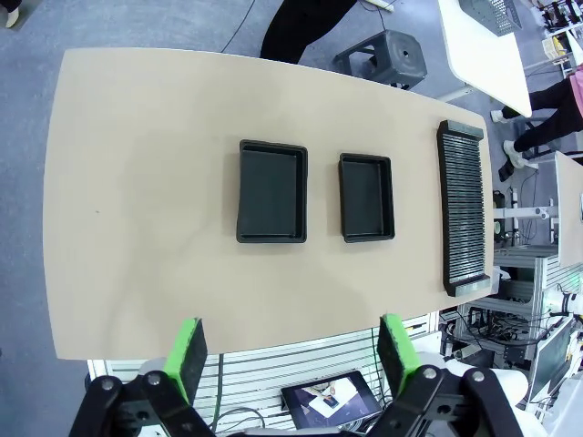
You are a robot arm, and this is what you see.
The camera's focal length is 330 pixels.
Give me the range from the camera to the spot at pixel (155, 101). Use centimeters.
54.9
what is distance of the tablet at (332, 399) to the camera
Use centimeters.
78.3
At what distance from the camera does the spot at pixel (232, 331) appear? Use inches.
23.9
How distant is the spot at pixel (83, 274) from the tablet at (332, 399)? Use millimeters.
674
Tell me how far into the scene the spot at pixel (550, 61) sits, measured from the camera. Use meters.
3.140
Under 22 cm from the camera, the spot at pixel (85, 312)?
no
